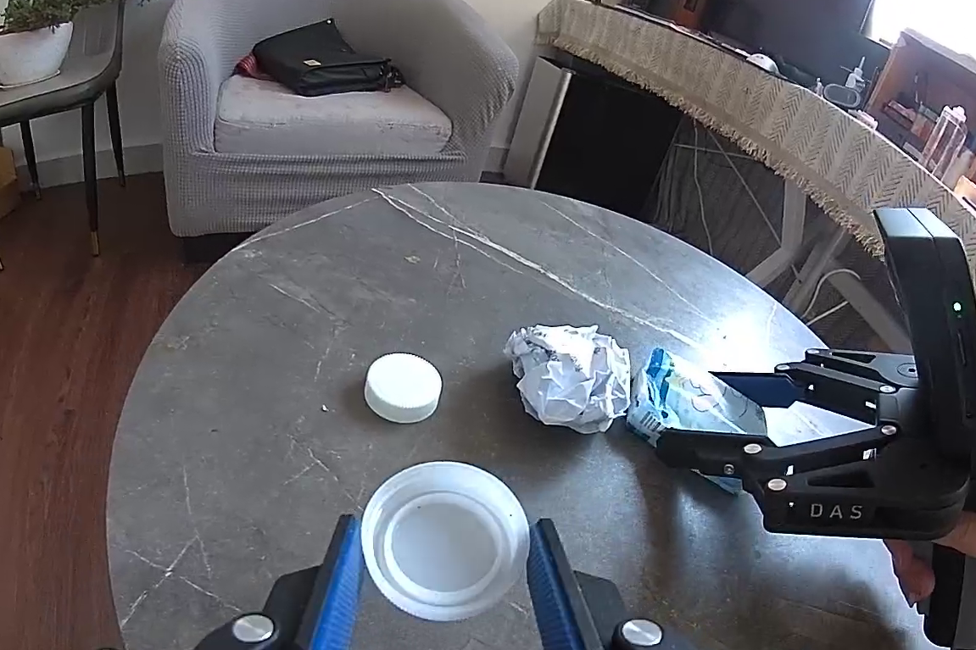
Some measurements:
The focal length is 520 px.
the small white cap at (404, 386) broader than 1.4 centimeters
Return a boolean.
true
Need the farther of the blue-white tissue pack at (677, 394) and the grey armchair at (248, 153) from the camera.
My answer is the grey armchair.
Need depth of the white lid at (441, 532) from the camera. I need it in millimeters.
It's 126 millimeters away.
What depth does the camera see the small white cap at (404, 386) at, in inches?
Approximately 8.2 inches.
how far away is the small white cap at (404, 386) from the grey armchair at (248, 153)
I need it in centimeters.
The distance is about 86.7 centimeters.
